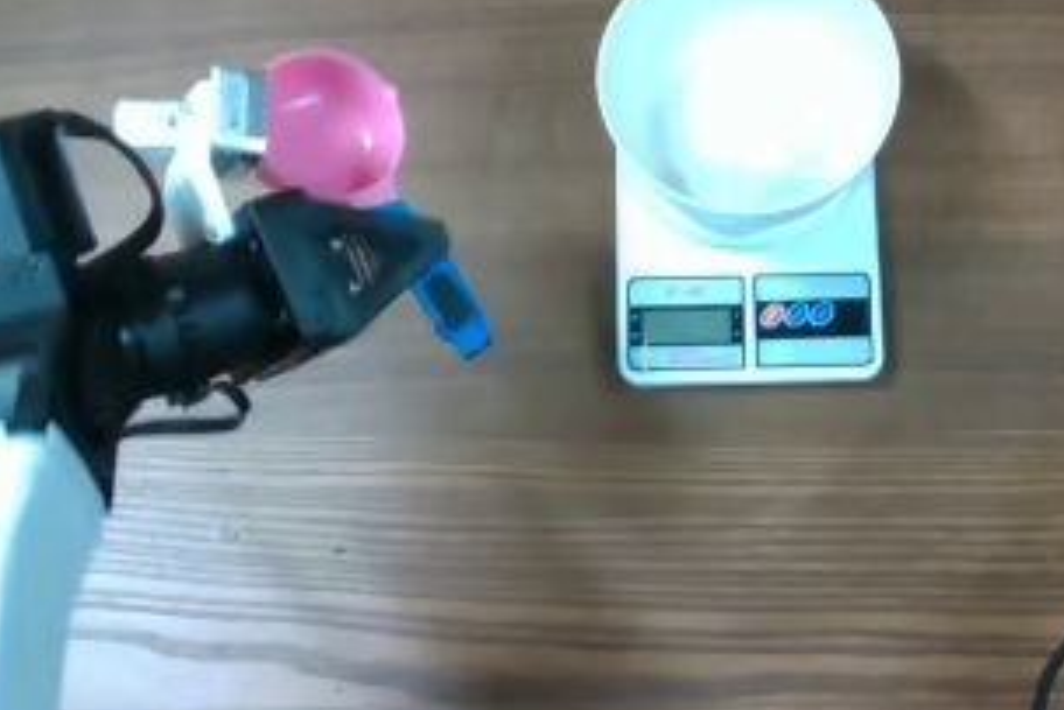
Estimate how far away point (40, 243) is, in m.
0.611
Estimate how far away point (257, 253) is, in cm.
66.8
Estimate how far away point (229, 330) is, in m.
0.668
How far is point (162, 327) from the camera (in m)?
0.650
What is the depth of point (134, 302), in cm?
64.7
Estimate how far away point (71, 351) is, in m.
0.569
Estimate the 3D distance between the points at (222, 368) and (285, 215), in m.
0.073
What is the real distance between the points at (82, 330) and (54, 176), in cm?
7.4
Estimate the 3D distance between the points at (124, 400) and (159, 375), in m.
0.056
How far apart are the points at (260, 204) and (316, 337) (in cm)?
5.9
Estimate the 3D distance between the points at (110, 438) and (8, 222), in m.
0.090
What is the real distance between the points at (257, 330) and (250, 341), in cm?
0.5
